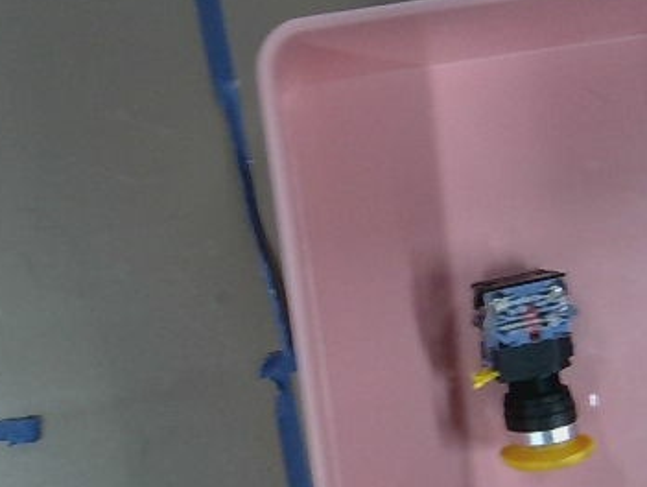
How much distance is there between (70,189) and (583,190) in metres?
0.213

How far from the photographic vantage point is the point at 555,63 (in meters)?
0.356

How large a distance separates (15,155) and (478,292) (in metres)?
0.198

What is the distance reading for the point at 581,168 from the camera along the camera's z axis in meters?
0.360

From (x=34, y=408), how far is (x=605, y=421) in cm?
24.5

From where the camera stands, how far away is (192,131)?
1.164ft

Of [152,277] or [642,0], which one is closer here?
[642,0]

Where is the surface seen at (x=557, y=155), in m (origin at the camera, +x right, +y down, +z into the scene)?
(0.096, -0.036, 0.359)

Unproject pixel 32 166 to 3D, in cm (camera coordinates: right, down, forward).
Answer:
(-12.0, -3.2, 35.2)

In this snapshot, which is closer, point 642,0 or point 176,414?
point 642,0

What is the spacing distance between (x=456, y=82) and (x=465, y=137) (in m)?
0.023

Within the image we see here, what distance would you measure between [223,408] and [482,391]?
111 mm

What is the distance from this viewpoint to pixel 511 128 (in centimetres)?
35.6

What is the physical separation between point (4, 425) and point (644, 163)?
291mm

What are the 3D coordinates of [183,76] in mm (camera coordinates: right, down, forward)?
(-58, -68, 353)

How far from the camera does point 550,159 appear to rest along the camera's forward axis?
358mm

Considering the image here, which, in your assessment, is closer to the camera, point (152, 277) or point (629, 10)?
point (629, 10)

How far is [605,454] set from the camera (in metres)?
0.371

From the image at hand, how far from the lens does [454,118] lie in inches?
13.95

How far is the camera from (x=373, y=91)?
0.351 m

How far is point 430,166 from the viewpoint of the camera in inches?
13.97
